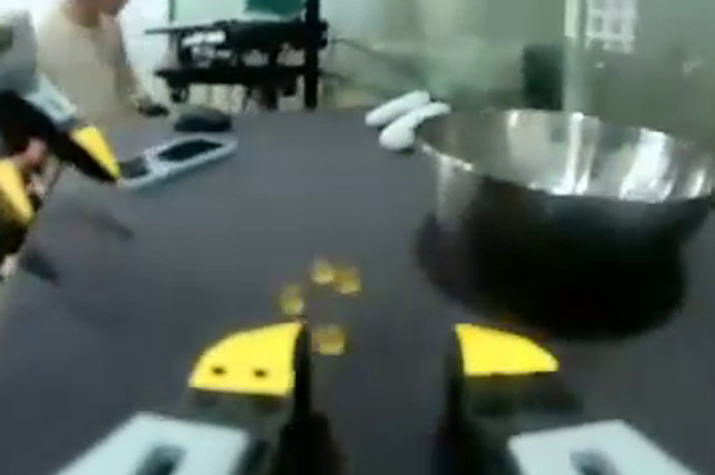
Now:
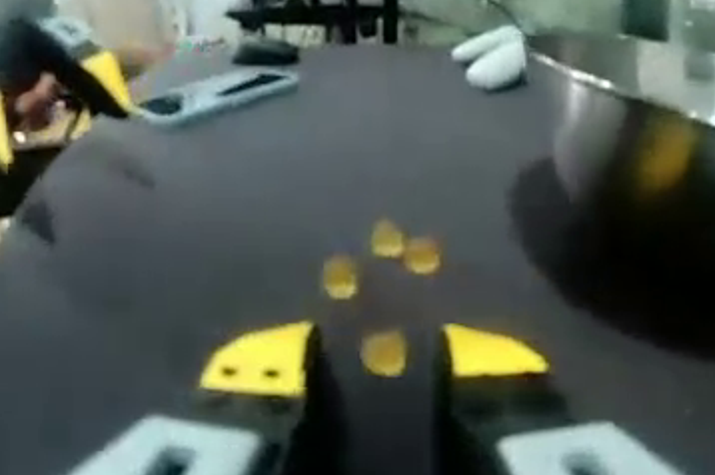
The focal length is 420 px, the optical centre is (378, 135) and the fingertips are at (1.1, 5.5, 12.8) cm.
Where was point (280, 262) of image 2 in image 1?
[243, 290]
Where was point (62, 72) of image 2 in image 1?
[51, 141]
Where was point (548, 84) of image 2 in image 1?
[427, 163]
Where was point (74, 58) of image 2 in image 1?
[63, 131]
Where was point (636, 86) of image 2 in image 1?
[502, 154]
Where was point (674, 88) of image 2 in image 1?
[536, 150]
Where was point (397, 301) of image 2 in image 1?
[332, 315]
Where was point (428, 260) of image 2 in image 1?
[352, 285]
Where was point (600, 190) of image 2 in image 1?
[472, 236]
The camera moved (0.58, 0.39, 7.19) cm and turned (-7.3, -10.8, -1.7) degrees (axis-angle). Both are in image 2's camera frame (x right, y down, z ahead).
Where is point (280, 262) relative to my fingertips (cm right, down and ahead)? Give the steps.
Same point in image 1: (243, 290)
Lens distortion: too large to triangulate
Depth: about 17.1 cm
Right of the camera: about -4.2 cm
Down from the camera: about 5.4 cm
From the fingertips = (right, down, depth) - fingertips = (-4.2, 5.4, 17.1) - (1.1, 5.5, 12.8) = (-5.3, -0.1, 4.3) cm
Between the fingers? no
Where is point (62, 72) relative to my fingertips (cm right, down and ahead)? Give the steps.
Same point in image 1: (51, 141)
Lens distortion: too large to triangulate
Depth: about 21.3 cm
Right of the camera: about -20.4 cm
Down from the camera: about -4.1 cm
From the fingertips = (right, down, depth) - fingertips = (-20.4, -4.1, 21.3) - (1.1, 5.5, 12.8) = (-21.5, -9.6, 8.5) cm
Between the fingers? no
